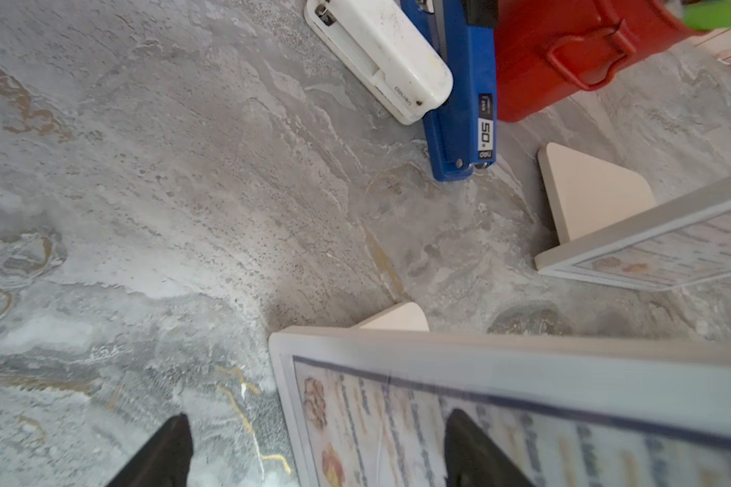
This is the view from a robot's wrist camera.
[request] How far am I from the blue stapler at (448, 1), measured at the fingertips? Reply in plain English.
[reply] Measured from the fingertips, the blue stapler at (448, 1) is 24.6 cm away.
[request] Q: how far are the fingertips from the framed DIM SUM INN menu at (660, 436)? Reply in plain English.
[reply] The gap from the gripper tips to the framed DIM SUM INN menu at (660, 436) is around 7.4 cm.
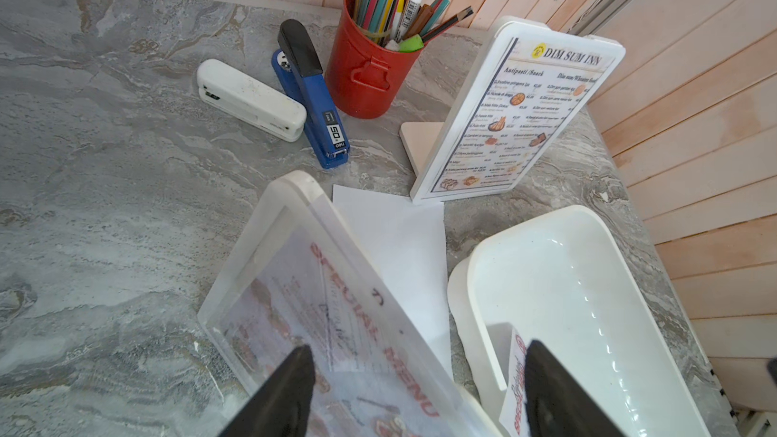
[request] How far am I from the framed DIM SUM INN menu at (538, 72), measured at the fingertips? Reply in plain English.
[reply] Measured from the fingertips, the framed DIM SUM INN menu at (538, 72) is 25.9 cm away.
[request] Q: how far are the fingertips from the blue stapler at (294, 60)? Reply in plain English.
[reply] The gap from the gripper tips to the blue stapler at (294, 60) is around 31.4 cm.
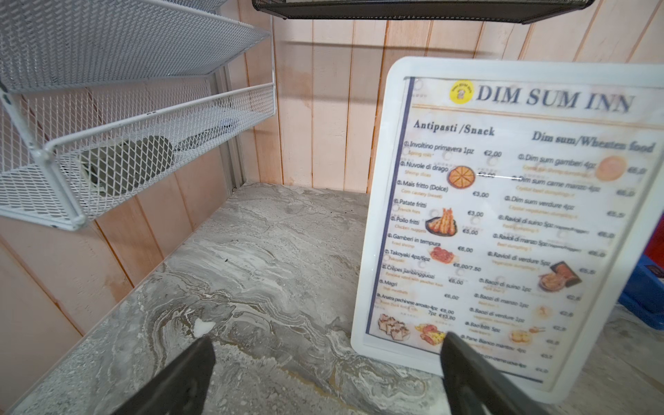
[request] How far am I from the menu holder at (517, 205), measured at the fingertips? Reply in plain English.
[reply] Measured from the fingertips, the menu holder at (517, 205) is 14.6 cm away.
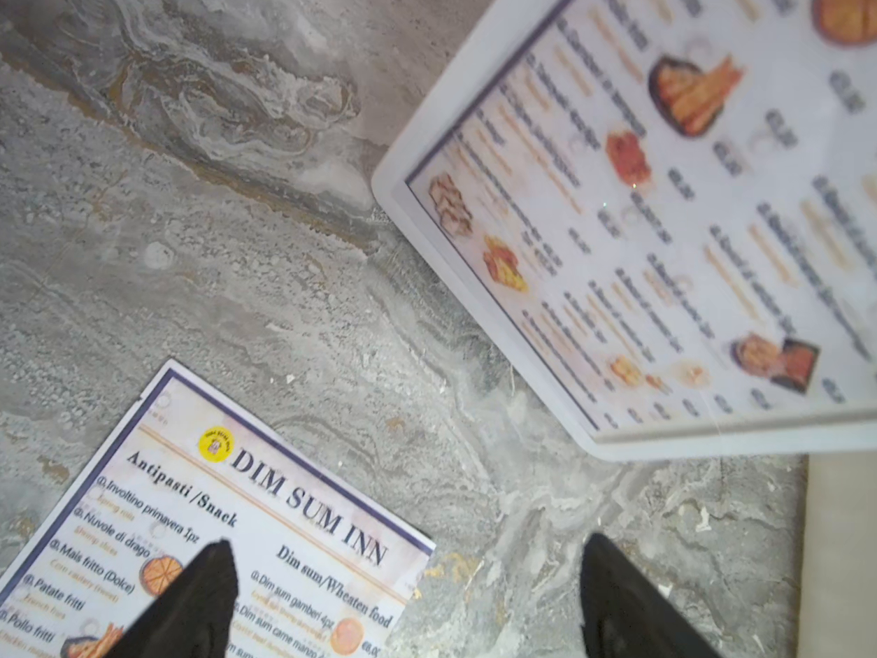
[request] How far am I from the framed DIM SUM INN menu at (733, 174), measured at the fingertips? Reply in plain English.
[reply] Measured from the fingertips, the framed DIM SUM INN menu at (733, 174) is 11.8 cm away.
